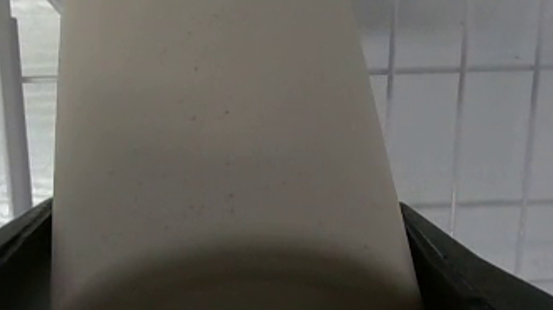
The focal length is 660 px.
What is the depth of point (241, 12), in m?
0.126
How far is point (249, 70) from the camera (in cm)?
11.7
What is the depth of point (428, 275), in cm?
11.3
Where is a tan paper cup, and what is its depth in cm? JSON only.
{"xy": [228, 157], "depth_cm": 10.5}
